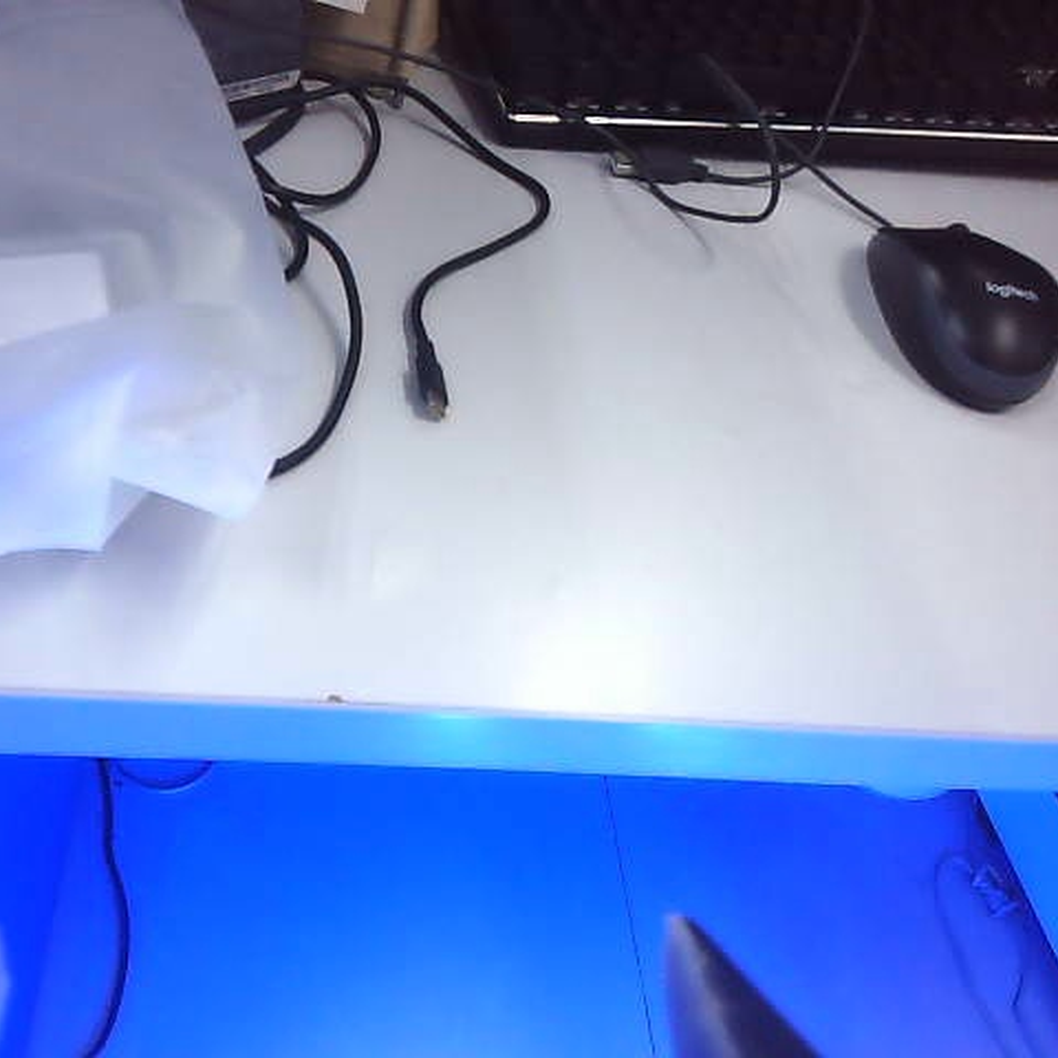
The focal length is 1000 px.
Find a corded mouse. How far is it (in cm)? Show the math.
Location: (966, 318)
Opposite edges: (925, 379), (994, 241)
Apparent span = √((994 − 925)² + (379 − 241)²) = 154 px
Real span ≈ 6.0 cm
Depth = focal length × real span ÷ apparent span = 1000 × 6.0 ÷ 154 = 39.0 cm
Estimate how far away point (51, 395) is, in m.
0.219
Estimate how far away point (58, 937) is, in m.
0.916
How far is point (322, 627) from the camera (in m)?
0.252
